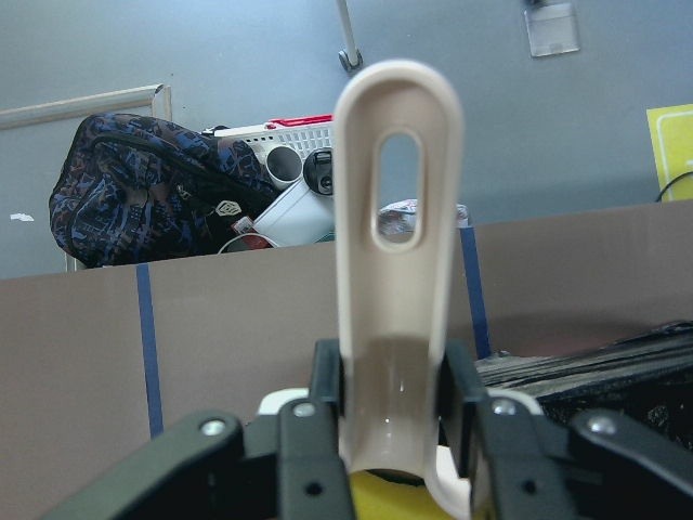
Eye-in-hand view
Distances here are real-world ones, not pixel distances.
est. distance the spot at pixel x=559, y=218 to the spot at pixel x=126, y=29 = 142.9 cm
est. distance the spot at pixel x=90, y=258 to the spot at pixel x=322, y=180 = 49.2 cm
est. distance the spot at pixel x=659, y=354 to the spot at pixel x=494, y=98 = 111.1 cm
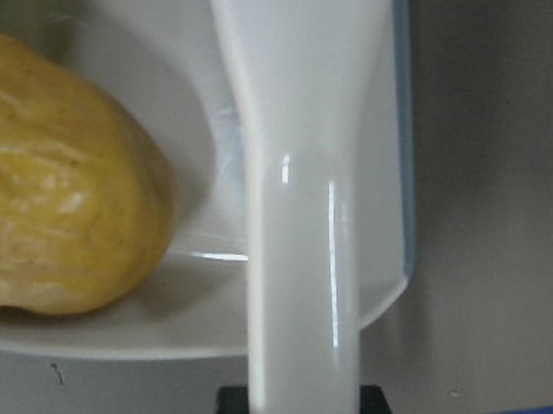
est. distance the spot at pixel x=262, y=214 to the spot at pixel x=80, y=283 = 5.8 cm
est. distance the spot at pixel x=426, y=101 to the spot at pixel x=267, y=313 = 9.2 cm
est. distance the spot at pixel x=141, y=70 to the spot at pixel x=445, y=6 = 9.4 cm
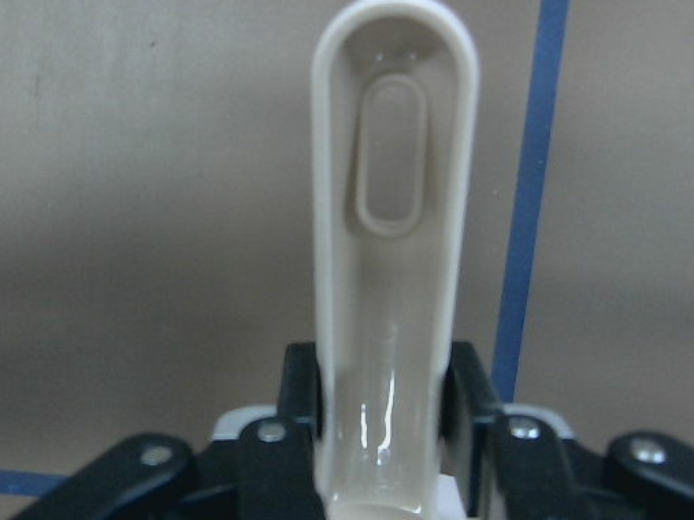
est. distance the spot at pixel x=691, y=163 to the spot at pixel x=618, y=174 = 2.7 cm
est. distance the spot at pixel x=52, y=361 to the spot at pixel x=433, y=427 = 14.9 cm
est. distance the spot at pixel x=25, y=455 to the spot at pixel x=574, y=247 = 21.4 cm
